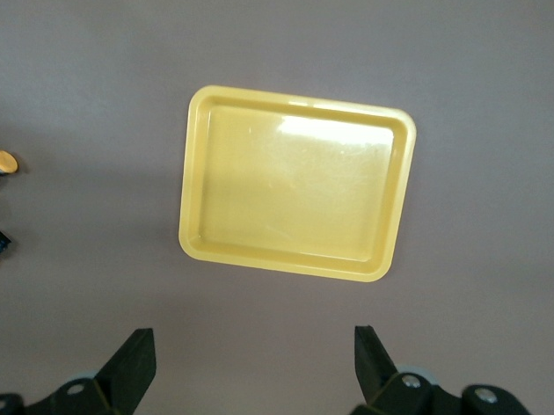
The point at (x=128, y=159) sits 53.7 cm from the camera.
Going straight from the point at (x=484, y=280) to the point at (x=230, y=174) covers 44.2 cm.
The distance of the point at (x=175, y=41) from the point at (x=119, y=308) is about 44.4 cm.
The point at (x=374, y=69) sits 49.8 cm from the camera.
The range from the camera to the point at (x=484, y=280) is 54.6 cm.
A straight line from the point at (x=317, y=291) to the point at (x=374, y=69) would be 35.6 cm long.
